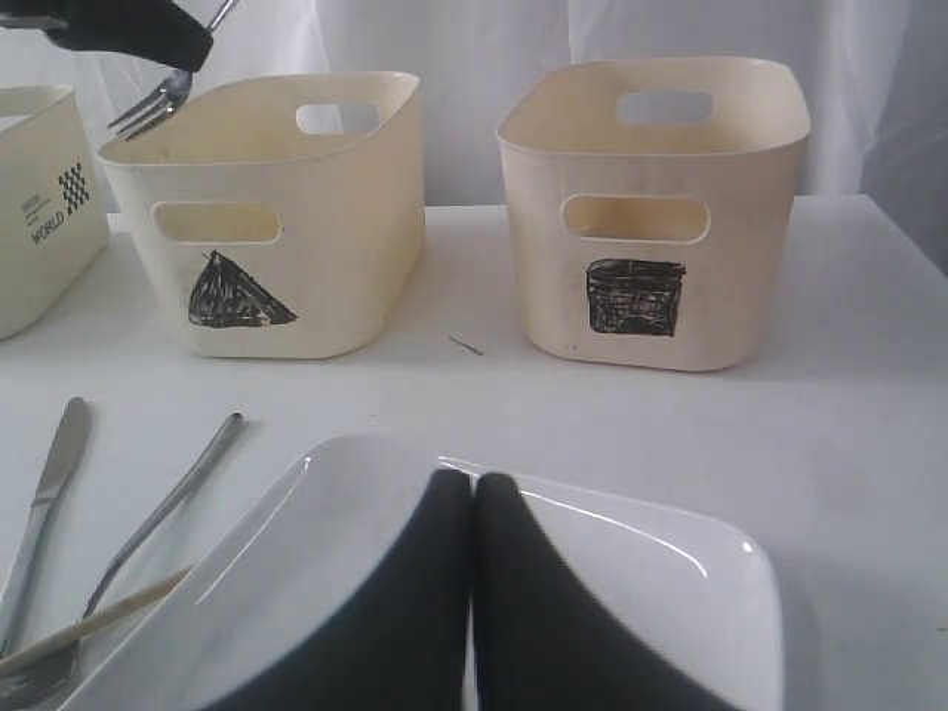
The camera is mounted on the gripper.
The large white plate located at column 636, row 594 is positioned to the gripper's right.
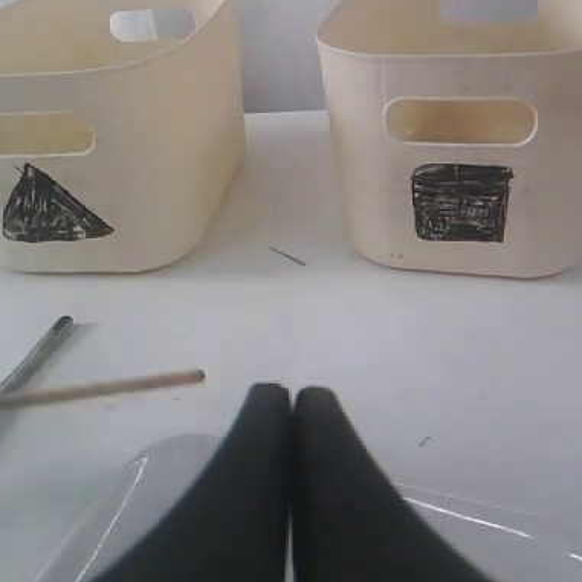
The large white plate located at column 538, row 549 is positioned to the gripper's right.
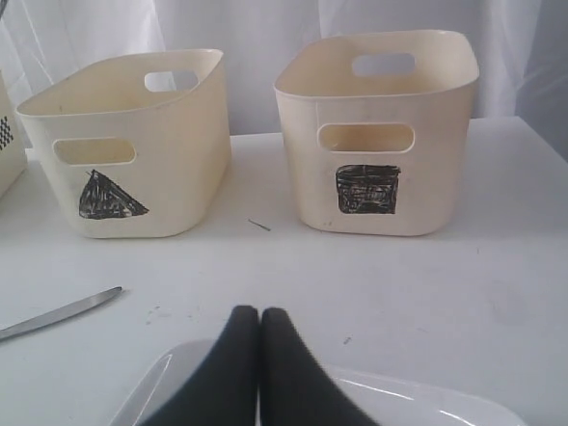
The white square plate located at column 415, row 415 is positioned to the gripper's right.
